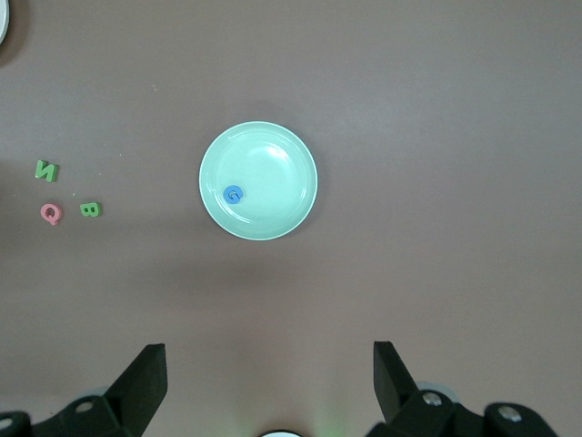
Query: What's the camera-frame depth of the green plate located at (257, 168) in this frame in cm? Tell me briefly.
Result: 60.5 centimetres.
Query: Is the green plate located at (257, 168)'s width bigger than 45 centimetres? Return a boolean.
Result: false
